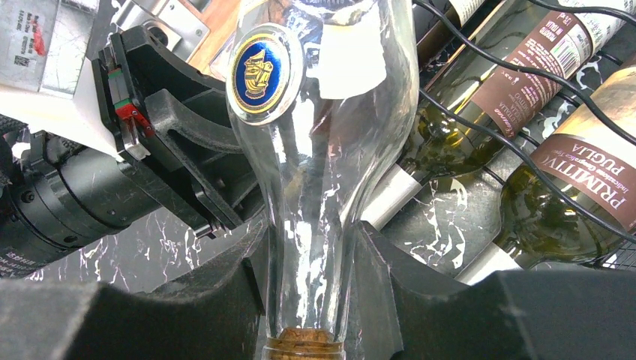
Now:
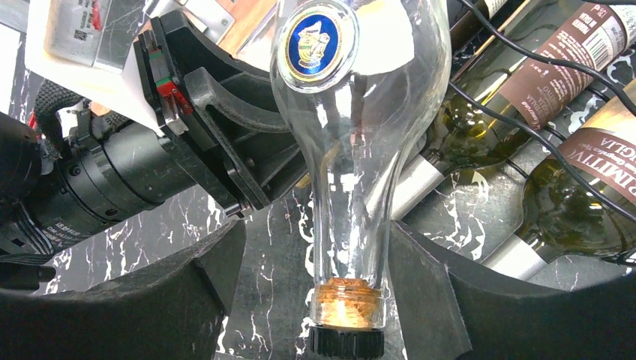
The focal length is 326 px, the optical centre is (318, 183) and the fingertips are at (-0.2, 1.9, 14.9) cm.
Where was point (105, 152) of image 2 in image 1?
[62, 177]
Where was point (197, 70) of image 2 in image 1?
[159, 93]
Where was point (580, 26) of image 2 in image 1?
[547, 34]
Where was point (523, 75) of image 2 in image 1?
[494, 82]
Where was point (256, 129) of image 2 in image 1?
[223, 151]
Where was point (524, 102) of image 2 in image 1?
[497, 109]
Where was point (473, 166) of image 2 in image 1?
[451, 174]
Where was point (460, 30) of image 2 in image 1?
[432, 38]
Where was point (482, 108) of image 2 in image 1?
[455, 117]
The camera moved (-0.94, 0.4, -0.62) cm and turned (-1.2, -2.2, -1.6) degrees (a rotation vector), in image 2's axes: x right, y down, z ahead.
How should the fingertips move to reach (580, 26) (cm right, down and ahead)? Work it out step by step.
Match in image 1: (547, 34)
Lens distortion: small
With the camera's turn undone = (547, 34) rotated by (1.2, 2.2, 1.6) degrees = (573, 28)
Disparity in x = 573 − 580 = -7 px, too small to triangulate
Depth ≈ 20.4 cm
Right of the camera ≈ 16.6 cm
Down from the camera ≈ -9.9 cm
From the fingertips = (right, down, depth) − fingertips = (16.6, -9.9, 20.4) − (-0.2, 1.9, 14.9) = (16.8, -11.8, 5.5) cm
Between the fingers? no
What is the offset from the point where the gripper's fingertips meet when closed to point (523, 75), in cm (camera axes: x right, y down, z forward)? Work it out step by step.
Match in image 1: (494, 82)
Lens distortion: small
With the camera's turn undone = (494, 82) rotated by (1.2, 2.2, 1.6) degrees = (515, 77)
Disparity in x = 515 − 523 = -8 px, too small to triangulate
Depth ≈ 21.3 cm
Right of the camera = (x − centre x) × depth / focal length = (523 − 318) × 21.3 / 326 = 13.4 cm
Down from the camera = (y − centre y) × depth / focal length = (75 − 183) × 21.3 / 326 = -7.1 cm
From the fingertips = (right, down, depth) − fingertips = (13.4, -7.1, 21.3) − (-0.2, 1.9, 14.9) = (13.6, -9.0, 6.4) cm
Between the fingers? no
